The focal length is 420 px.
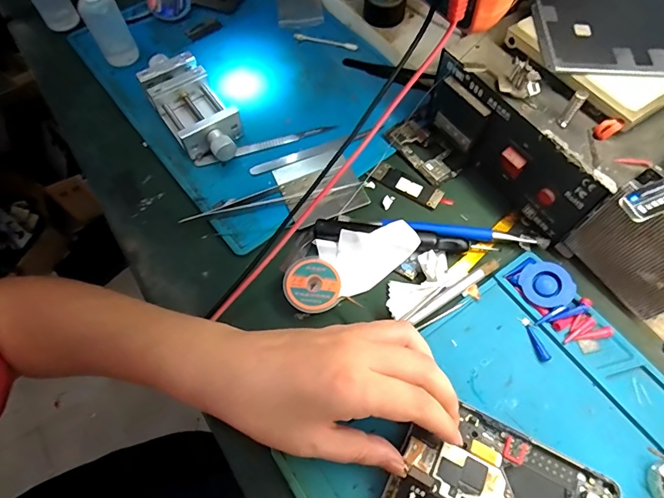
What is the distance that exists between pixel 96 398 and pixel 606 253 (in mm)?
1096

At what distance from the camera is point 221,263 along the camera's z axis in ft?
1.119

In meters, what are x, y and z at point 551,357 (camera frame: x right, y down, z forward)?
(0.156, 0.077, 0.297)

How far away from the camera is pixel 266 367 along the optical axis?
235 millimetres

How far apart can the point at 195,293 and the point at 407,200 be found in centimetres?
19.4

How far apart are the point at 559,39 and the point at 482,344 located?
22.7 centimetres

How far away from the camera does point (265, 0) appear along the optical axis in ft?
1.620

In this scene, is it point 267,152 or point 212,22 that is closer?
point 267,152

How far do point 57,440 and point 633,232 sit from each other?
3.877ft

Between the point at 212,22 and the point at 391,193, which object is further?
the point at 212,22

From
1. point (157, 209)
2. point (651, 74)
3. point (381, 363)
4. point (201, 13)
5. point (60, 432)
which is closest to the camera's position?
point (381, 363)

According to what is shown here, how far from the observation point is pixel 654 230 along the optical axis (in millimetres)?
265

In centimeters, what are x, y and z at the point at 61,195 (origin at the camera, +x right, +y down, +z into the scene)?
(-71.7, -14.3, 110.2)

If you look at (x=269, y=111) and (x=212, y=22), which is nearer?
(x=269, y=111)

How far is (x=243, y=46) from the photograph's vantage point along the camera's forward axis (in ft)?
1.493

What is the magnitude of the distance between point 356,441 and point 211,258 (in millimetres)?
186

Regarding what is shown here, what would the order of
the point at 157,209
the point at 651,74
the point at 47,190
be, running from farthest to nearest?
the point at 47,190 > the point at 157,209 > the point at 651,74

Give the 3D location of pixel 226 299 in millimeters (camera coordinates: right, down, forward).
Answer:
(-78, 37, 307)

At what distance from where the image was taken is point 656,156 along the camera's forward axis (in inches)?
11.00

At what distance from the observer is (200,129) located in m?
0.369

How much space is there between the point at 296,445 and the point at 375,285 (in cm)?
13.8

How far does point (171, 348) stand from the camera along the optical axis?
254mm

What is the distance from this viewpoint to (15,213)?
3.745ft
